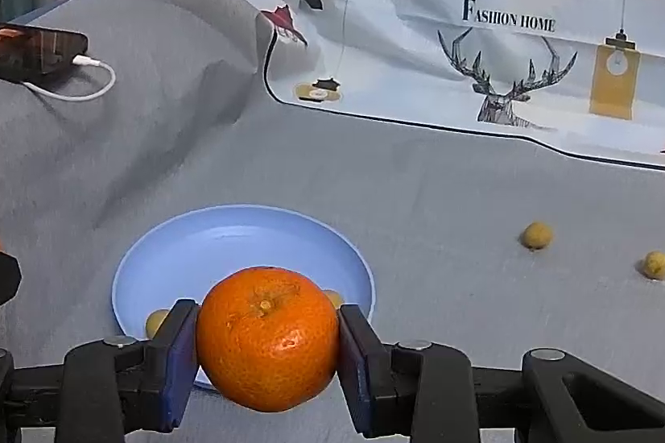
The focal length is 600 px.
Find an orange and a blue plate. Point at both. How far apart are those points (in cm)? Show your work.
Orange: pixel (267, 327), depth ≈ 12.0 cm
Blue plate: pixel (192, 251), depth ≈ 49.9 cm
Gap in the image plane ≈ 7.4 cm
Depth gap = 49.9 - 12.0 = 37.9 cm
Distance = sqrt(gap in the image plane^2 + depth gap^2) = sqrt(7.4^2 + 37.9^2) = 38.6 cm
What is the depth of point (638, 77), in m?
0.671
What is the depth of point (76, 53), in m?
0.473
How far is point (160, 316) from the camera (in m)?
0.418
